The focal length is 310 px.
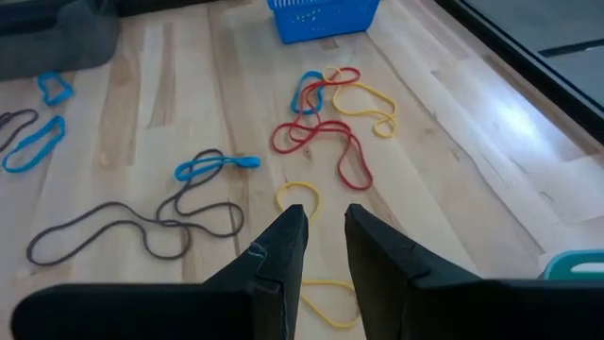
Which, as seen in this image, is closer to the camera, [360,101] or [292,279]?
[292,279]

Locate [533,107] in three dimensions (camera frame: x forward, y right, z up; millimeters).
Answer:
(329, 253, 65)

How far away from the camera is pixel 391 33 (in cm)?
42.9

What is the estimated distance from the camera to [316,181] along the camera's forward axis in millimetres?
285

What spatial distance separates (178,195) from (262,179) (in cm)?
7.8

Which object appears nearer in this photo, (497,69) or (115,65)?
(497,69)

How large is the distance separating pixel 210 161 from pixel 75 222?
0.422ft

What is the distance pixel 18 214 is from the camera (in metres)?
0.279

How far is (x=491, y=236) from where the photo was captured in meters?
0.245

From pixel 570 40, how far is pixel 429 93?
2.104 metres

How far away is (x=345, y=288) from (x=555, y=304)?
0.672 feet

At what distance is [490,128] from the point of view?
12.34 inches

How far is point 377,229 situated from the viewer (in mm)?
84

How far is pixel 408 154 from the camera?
299 mm

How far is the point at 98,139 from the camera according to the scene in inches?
13.06

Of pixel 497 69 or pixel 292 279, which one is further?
pixel 497 69

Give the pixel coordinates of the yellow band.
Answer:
(300, 198)

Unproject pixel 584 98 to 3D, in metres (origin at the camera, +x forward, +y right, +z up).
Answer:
(0.311, 0.291, 0.070)
